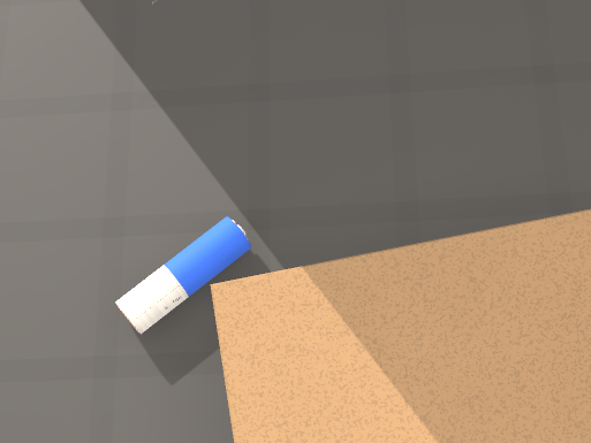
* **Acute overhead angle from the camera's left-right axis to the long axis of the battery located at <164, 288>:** 39 deg
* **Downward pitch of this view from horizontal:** 64 deg
